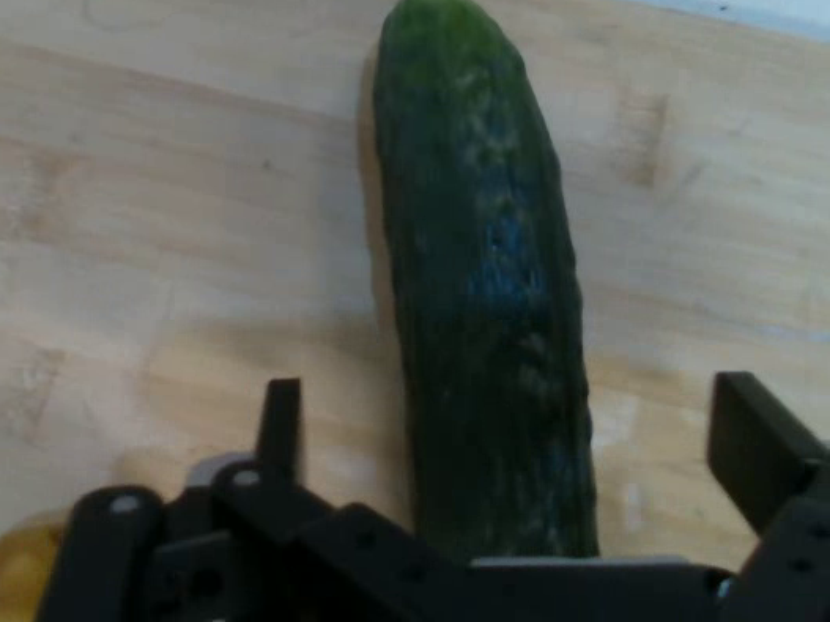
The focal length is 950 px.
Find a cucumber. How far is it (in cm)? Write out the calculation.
Pixel: (481, 252)
Endpoints: (390, 272), (573, 253)
Apparent size = sqrt((573 - 390)^2 + (272 - 253)^2) = 184 px
Actual size: about 4.0 cm
Distance from the camera = focal length * actual size / apparent size = 950 * 4.0 / 184 = 20.7 cm
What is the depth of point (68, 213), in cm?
24.8
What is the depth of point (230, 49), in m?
0.253
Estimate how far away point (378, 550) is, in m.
0.108
